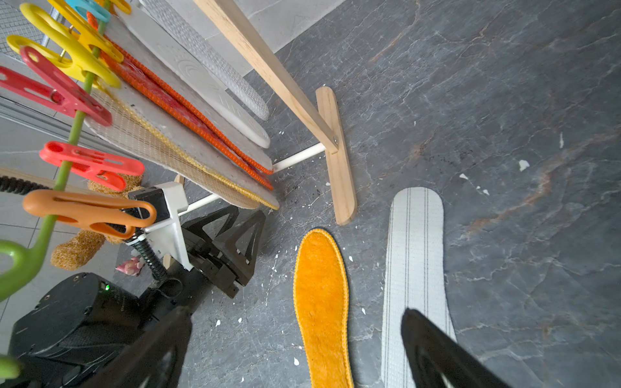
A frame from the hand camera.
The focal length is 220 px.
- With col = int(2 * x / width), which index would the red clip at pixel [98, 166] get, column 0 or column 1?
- column 0
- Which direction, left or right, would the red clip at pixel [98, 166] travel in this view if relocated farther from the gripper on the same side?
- left
